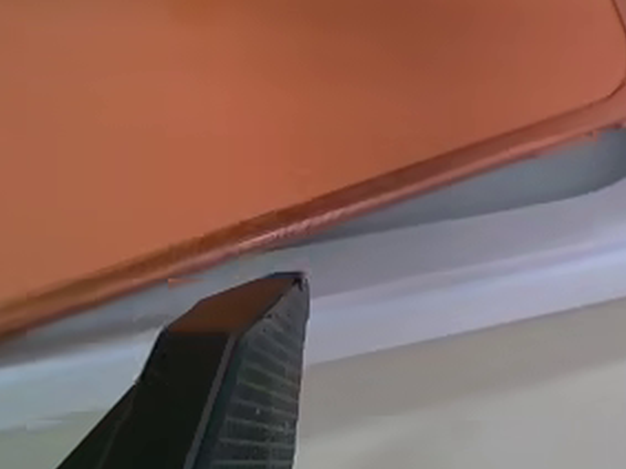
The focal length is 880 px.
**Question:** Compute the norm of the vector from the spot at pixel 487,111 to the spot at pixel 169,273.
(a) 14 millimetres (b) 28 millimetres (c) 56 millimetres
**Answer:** c

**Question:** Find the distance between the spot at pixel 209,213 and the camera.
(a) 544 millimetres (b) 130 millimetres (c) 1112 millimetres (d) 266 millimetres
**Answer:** b

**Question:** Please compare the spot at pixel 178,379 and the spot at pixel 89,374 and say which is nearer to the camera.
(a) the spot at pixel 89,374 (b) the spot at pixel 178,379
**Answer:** b

